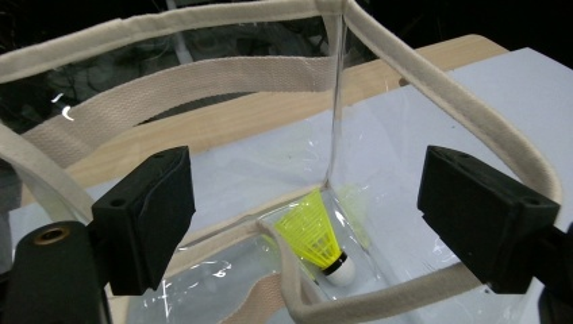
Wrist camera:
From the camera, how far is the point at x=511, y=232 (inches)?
2.7 inches
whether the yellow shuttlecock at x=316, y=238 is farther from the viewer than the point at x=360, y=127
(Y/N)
N
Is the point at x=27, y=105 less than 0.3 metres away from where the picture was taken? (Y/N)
Y
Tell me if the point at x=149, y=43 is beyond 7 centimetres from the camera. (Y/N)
Y
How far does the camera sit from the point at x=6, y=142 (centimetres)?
11.3 centimetres
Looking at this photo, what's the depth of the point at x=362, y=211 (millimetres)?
302 millimetres
